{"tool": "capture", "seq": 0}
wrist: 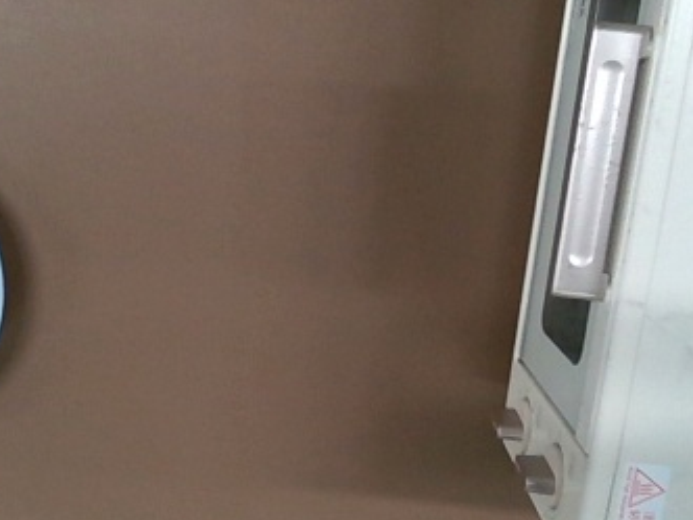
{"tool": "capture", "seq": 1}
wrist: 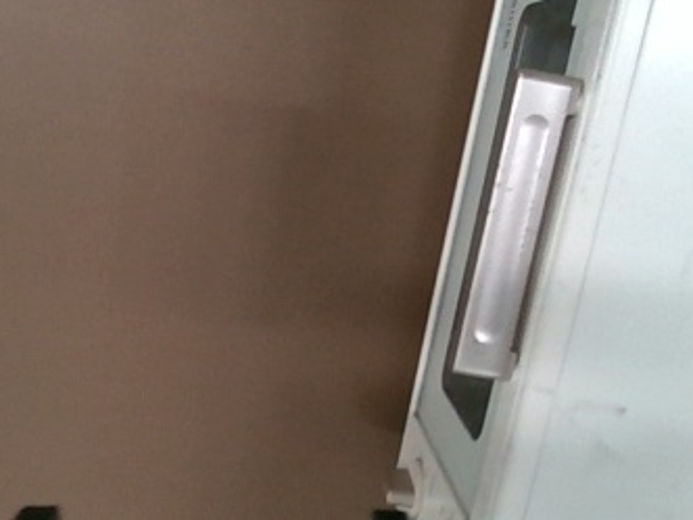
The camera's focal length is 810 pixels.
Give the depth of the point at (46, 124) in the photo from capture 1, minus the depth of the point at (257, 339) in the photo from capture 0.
-11.2cm.
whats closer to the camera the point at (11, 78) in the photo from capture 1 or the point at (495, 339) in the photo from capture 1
The point at (495, 339) in the photo from capture 1.
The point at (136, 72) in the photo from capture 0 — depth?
About 56.7cm.
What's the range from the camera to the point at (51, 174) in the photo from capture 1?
About 50.4cm.
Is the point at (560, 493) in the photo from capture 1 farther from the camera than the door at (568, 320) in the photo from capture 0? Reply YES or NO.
NO.
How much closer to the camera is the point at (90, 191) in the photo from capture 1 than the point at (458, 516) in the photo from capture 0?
13.2cm.
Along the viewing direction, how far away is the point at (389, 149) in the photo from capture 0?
About 58.5cm.
